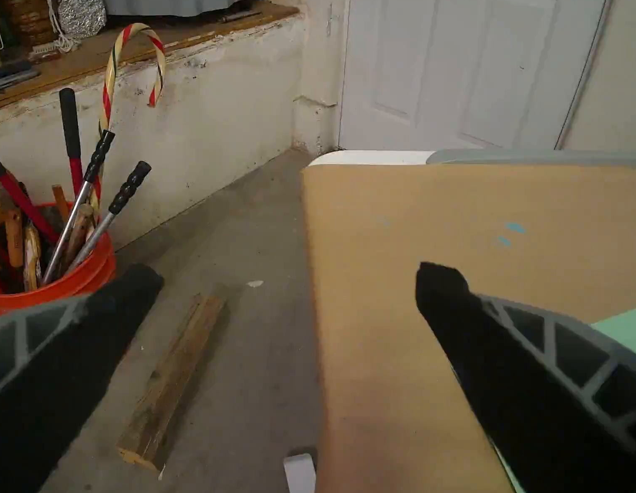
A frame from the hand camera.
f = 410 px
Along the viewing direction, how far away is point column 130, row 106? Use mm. ~1062 millimeters
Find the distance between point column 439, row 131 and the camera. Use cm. ~143.5 centimeters
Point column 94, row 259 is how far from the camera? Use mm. ~950 millimeters
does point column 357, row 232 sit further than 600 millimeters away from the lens nope
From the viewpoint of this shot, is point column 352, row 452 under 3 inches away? nope
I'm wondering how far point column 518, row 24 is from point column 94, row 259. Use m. ~1.317 meters
